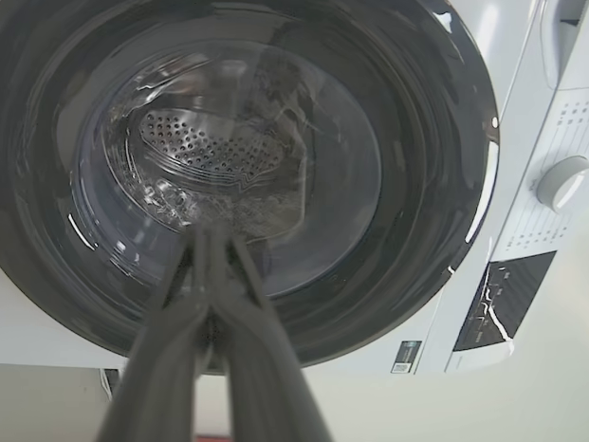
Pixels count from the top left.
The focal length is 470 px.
For this image, determine the depth of the point at (132, 185). -> 47 centimeters.
Depth to the point at (533, 57), please. -> 40 centimeters.
Kindly provide the distance between the point at (38, 301) and the point at (132, 185). -> 17 centimeters.
For the log: distance between the point at (11, 147) and the point at (308, 352)? -> 37 centimeters.
Does the point at (308, 352) fall at a range of less than 38 centimeters from the camera? -> No.
How far away from the viewer does the point at (174, 151) sit? -> 46 centimeters.
Compare the depth of the point at (11, 147) and the point at (38, 301). Which is farther? -> The point at (38, 301).
Next, the distance between the point at (394, 148) and the point at (533, 57). -> 13 centimeters.
